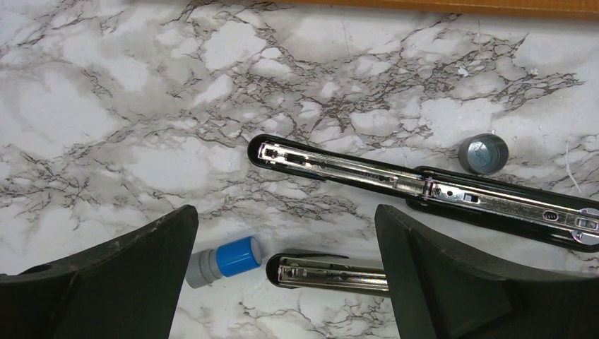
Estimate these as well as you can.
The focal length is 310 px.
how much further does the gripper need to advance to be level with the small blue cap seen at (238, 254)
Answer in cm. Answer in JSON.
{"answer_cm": 2.8}

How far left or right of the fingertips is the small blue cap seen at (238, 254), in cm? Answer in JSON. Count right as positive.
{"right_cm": -4.4}

